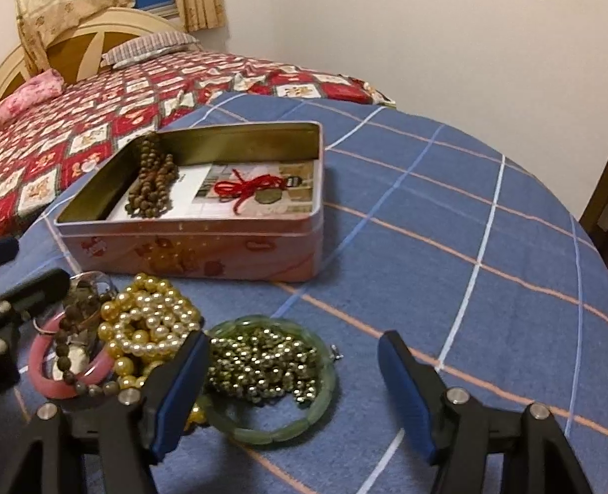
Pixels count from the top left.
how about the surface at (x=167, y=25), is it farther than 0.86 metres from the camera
yep
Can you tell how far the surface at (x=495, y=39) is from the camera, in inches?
31.8 inches
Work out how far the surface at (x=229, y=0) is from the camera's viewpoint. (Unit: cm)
170.5 centimetres
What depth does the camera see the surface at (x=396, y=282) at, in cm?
18.5 centimetres
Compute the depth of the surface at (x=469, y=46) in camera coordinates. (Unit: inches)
36.4 inches
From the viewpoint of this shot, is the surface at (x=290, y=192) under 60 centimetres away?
yep
